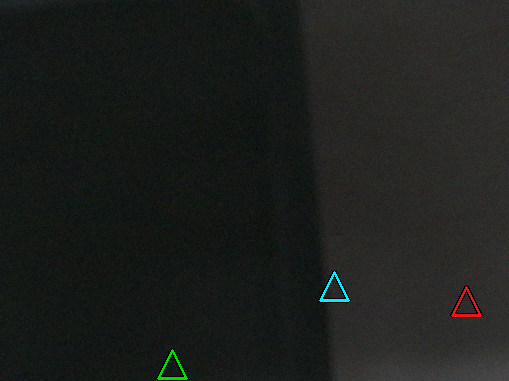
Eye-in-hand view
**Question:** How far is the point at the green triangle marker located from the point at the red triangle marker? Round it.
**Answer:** Around 7 cm.

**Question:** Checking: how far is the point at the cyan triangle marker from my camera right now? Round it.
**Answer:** Around 16 cm.

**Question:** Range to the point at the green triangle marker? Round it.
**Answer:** Around 15 cm.

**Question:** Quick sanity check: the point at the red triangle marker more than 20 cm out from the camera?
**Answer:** No.

